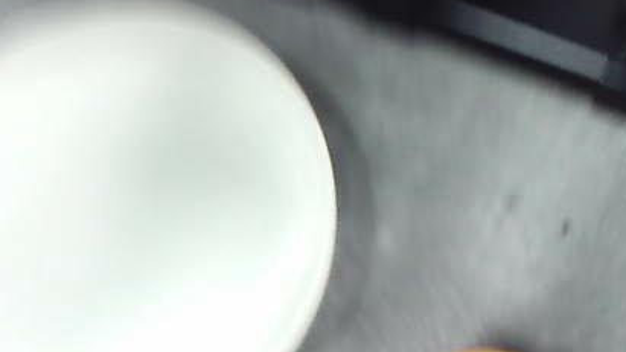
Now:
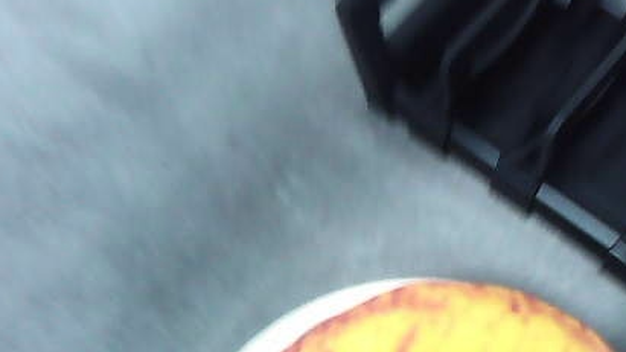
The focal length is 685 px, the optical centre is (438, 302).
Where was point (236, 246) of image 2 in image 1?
out of view
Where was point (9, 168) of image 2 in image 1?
out of view
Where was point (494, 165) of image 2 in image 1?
out of view
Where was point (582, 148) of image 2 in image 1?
out of view
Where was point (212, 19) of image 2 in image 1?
out of view
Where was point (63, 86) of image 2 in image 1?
out of view
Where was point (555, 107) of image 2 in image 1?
out of view
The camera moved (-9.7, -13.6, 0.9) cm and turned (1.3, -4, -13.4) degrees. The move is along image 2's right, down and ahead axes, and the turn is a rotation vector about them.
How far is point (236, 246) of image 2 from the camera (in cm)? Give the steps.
In image 1: out of view, so can't triangulate
Depth ~ 33.9 cm
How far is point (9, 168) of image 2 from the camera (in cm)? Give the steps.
In image 1: out of view, so can't triangulate
Depth ~ 36.5 cm
